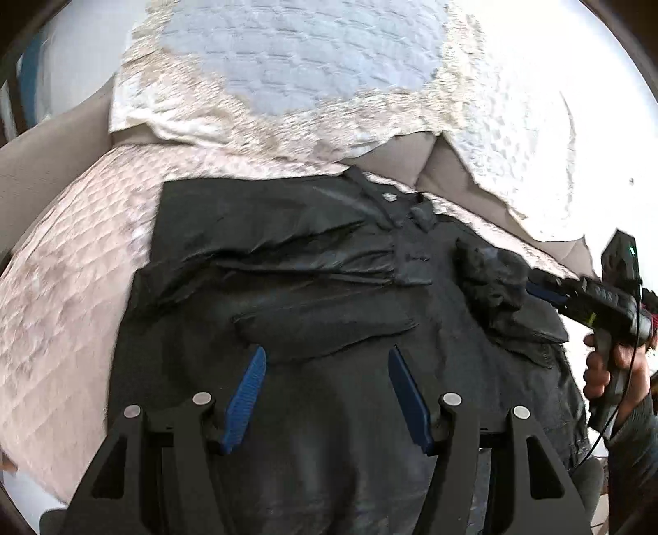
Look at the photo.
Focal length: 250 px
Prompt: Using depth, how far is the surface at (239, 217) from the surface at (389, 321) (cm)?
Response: Approx. 17.2 centimeters.

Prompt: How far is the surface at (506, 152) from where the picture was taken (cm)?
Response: Approx. 43.4 centimeters.

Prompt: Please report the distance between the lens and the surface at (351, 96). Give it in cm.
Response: Approx. 36.2 centimeters.

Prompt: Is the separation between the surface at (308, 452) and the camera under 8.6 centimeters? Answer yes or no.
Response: No.

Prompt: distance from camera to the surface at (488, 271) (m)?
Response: Approx. 0.326 meters.

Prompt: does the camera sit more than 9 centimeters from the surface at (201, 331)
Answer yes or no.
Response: Yes.

